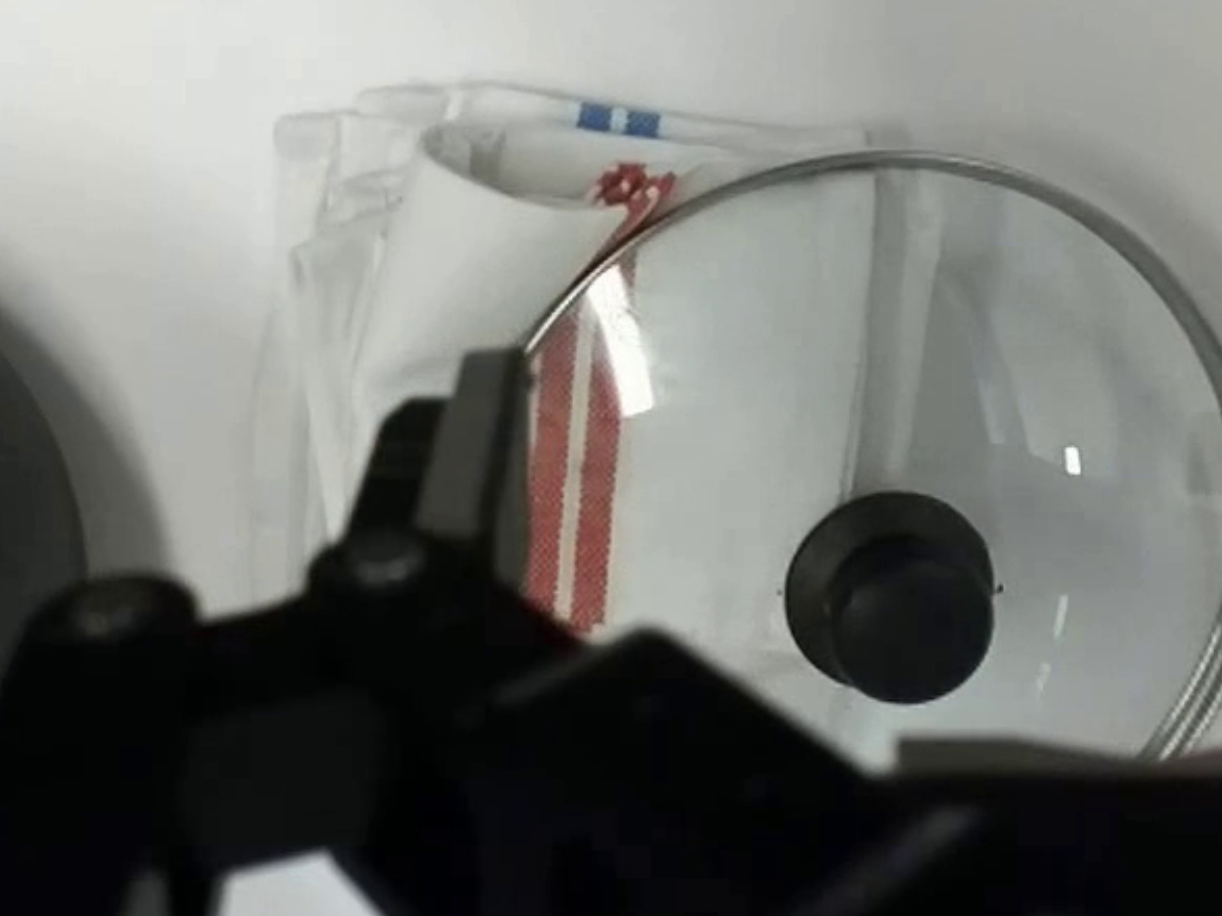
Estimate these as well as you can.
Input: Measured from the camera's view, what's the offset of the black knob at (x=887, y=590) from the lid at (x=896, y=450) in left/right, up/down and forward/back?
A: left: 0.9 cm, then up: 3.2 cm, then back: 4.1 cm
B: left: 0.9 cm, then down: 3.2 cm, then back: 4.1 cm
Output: B: left: 0.9 cm, then down: 3.2 cm, then back: 4.1 cm
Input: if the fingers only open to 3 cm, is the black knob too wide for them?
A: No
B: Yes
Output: B: Yes
